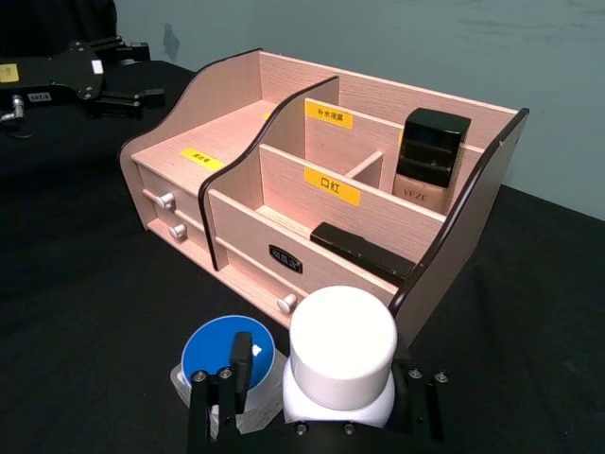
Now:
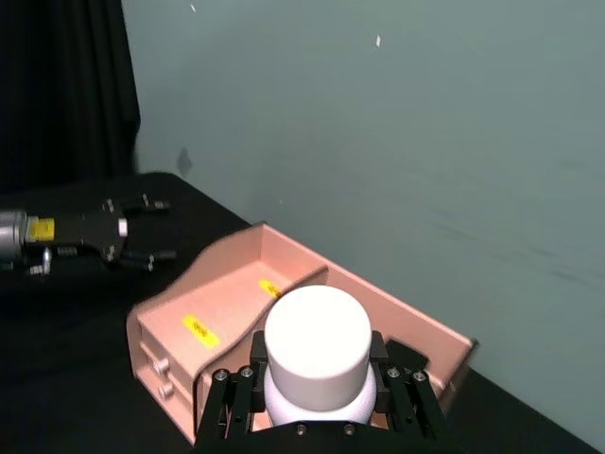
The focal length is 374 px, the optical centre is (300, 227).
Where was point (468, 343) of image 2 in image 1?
[517, 113]
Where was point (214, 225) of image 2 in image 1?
hidden
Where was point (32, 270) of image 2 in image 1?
[4, 118]
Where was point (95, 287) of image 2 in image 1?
[94, 162]
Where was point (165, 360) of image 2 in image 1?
[169, 194]
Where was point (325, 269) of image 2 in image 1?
[336, 77]
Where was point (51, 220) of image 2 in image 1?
[13, 65]
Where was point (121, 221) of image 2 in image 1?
[94, 61]
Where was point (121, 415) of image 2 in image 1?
[137, 261]
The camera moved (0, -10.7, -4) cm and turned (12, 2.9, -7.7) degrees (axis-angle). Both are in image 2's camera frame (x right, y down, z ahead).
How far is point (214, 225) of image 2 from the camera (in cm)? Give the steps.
In image 1: hidden, so can't triangulate
Depth ≈ 73.5 cm
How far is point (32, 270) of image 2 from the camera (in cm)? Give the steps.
In image 1: (4, 118)
Lens distortion: small
Corrected for the turn = (4, 118) rotated by (-12, -2.9, 7.7) degrees = (0, 157)
Shift in y = 157 - 270 = -113 px
Pixels from centre = 157 - 227 = -70 px
Depth = (focal length * move down - pixels from centre * move ahead) / shift = (374 * (-10.7) - (-70) * (-4)) / (-113) = (-4001.8 - 280) / (-113) = -4281.8 / (-113) = 37.9 cm
